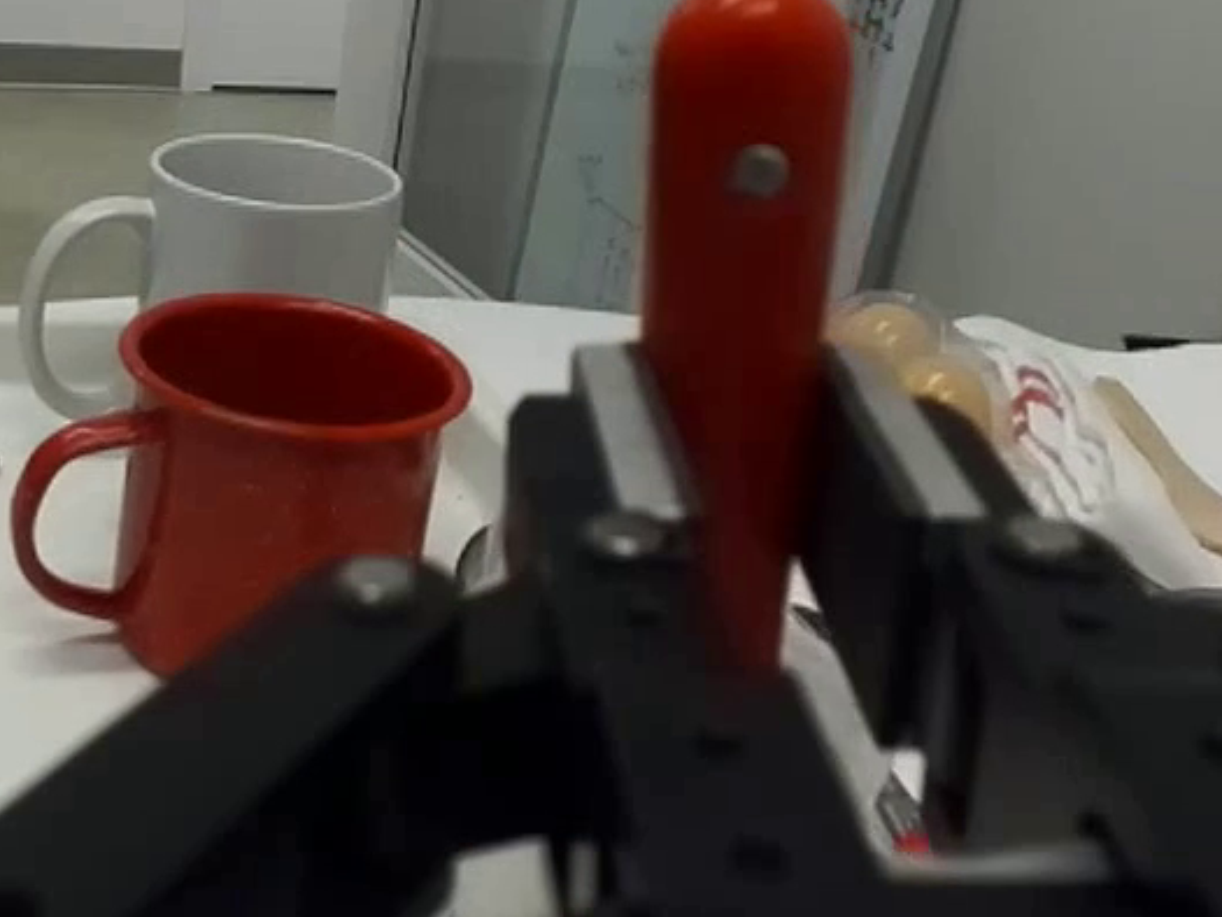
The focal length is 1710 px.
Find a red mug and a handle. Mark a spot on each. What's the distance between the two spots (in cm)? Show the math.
Red mug: at (287, 352), depth ≈ 46.8 cm
Handle: at (29, 340), depth ≈ 52.5 cm
Offset across the image ≈ 8.3 cm
Depth offset = 52.5 - 46.8 = 5.7 cm
Distance = √(offset across the image² + depth offset²) = √(8.3² + 5.7²) = 10.1 cm
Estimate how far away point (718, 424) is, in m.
0.160
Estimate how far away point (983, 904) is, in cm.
9.4
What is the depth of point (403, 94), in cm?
209.5
